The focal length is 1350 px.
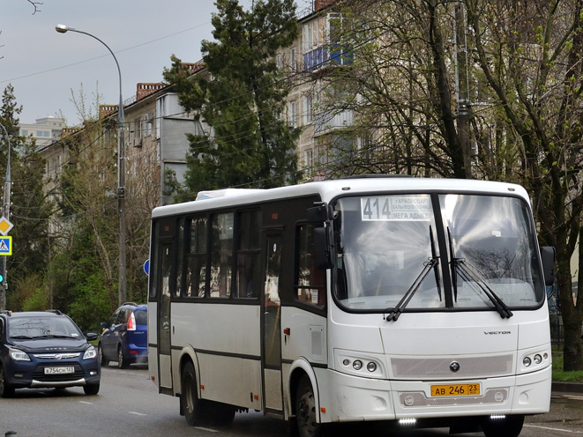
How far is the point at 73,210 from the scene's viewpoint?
239ft

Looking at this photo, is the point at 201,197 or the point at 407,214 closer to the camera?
the point at 407,214

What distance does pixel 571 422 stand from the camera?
57.5ft

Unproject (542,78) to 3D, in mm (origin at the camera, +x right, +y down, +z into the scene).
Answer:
(4753, -2645, 25253)

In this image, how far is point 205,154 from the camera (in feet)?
201

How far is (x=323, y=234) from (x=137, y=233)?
4943 centimetres

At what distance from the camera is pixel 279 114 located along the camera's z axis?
6380 centimetres

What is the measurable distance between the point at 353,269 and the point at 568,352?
45.9ft

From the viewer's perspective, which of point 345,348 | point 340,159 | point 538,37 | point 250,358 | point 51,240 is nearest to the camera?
point 345,348

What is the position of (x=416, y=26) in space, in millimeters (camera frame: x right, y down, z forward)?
(2656, -4076, 28479)

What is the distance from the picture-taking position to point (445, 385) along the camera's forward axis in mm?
13931

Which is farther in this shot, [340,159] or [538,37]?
[340,159]

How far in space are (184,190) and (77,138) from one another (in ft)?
33.0

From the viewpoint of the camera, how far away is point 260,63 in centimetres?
6236

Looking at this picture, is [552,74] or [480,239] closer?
[480,239]

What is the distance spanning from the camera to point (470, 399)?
45.9 ft

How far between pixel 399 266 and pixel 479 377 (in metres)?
1.43

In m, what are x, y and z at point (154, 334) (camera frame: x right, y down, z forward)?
(-2.06, 1.75, 20.58)

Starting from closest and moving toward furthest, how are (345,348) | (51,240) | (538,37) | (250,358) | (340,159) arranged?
1. (345,348)
2. (250,358)
3. (538,37)
4. (340,159)
5. (51,240)

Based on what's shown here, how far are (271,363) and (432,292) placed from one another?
2516 mm

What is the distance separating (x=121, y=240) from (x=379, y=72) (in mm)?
16212

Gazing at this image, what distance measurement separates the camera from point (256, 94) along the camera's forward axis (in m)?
61.6

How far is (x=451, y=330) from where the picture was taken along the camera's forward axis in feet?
45.8
